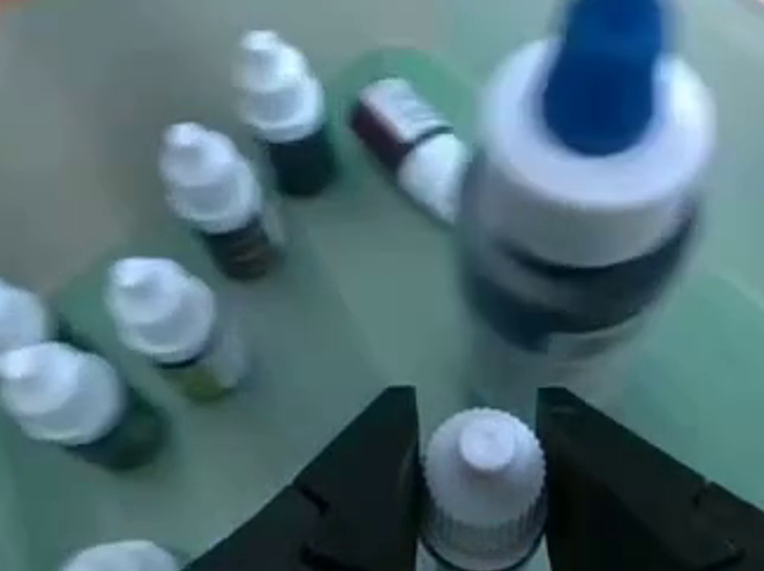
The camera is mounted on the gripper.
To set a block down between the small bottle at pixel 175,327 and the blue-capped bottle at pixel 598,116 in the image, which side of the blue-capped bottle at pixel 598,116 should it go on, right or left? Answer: left
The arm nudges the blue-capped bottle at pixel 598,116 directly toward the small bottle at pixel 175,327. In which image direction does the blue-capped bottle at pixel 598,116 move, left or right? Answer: left
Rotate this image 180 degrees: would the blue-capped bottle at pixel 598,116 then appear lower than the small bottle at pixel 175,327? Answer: yes
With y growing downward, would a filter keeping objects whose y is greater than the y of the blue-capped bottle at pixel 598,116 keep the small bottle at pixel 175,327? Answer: yes
